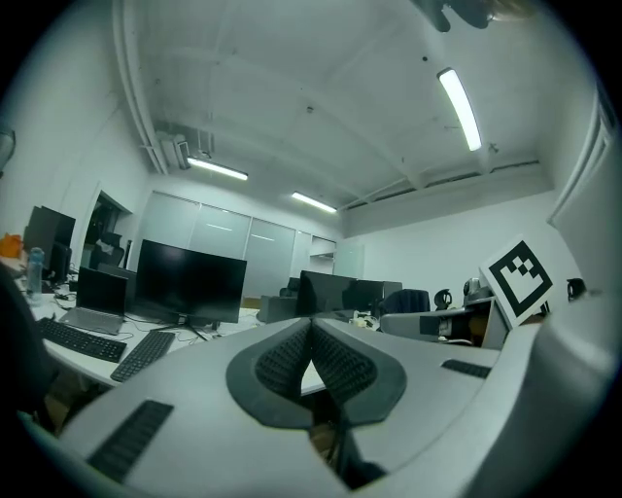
Of point (241, 319) and point (237, 247), which one is farther from the camera?
=> Point (237, 247) is more distant.
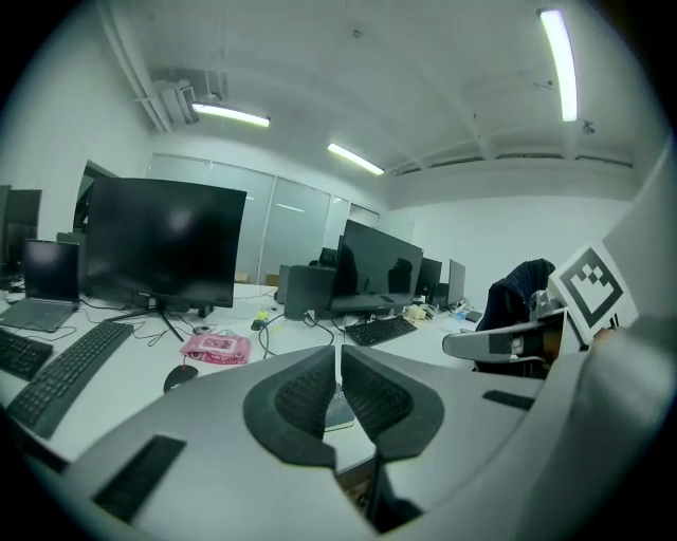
Of point (279, 161) and point (367, 410), which one is farther from the camera?
=> Point (279, 161) is more distant.
